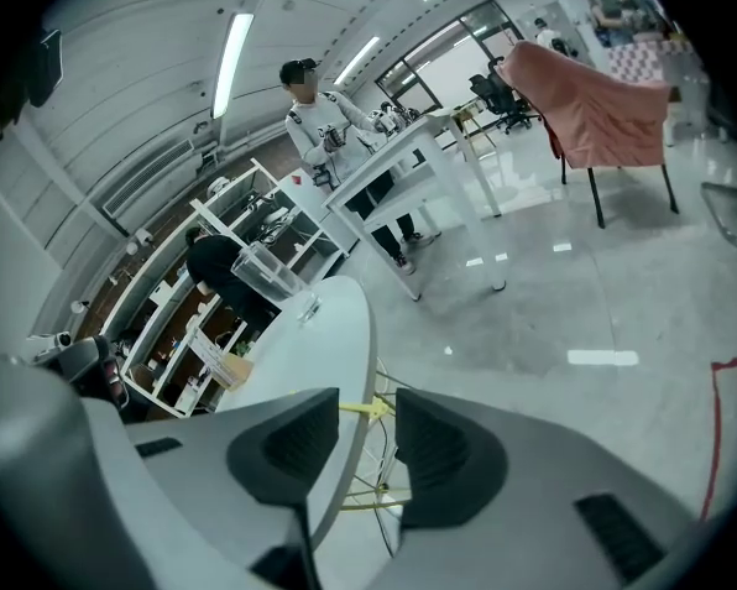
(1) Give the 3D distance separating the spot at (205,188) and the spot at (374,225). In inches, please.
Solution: roughly 116.6 in
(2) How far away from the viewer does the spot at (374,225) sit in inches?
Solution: roughly 32.7 in
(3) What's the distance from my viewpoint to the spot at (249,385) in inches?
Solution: roughly 10.9 in
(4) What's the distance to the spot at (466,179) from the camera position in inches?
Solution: roughly 70.8 in
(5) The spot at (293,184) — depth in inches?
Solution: roughly 89.7 in
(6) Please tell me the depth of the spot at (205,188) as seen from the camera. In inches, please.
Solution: roughly 78.1 in
